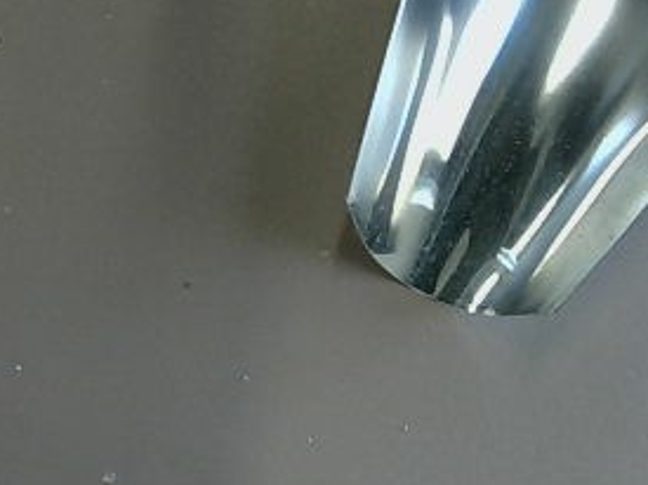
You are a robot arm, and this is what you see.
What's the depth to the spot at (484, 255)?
31.3 cm
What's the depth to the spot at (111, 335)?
33.1 cm
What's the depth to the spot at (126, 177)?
33.3 cm
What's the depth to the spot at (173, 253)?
33.2 cm
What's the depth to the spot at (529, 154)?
31.0 cm
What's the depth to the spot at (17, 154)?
33.3 cm
